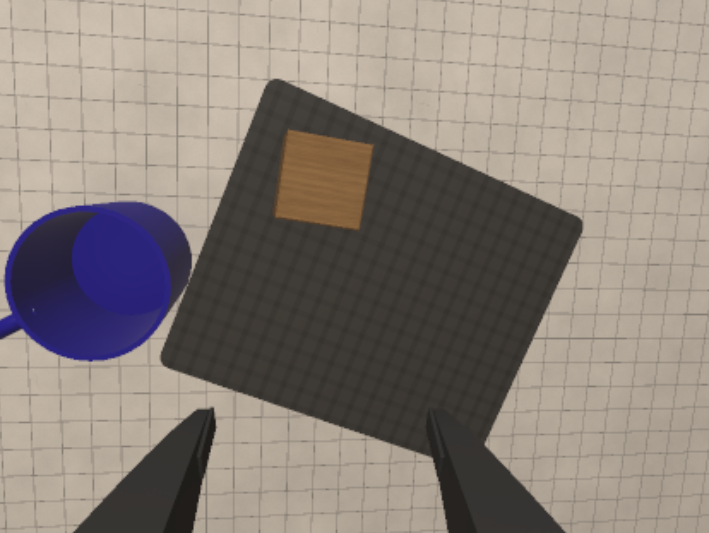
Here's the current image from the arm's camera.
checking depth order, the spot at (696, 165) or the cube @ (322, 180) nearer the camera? cube @ (322, 180)
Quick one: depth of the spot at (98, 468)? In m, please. 0.383
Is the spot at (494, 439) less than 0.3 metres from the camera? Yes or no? no
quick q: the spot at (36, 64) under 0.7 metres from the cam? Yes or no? yes
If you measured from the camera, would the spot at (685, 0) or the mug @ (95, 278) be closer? mug @ (95, 278)
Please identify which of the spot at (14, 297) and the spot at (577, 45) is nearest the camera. spot at (14, 297)
